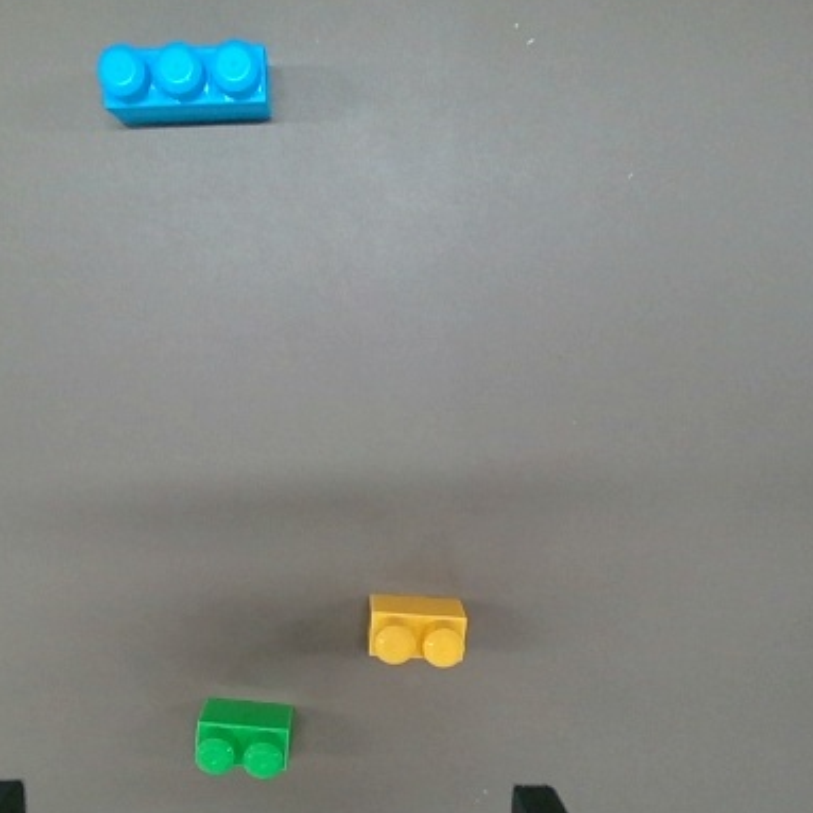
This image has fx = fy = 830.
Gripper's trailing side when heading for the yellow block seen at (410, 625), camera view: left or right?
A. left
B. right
A.
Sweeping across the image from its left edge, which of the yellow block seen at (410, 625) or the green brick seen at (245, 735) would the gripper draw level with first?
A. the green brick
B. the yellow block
A.
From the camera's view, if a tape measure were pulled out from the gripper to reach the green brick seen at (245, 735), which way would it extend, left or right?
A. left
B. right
A.
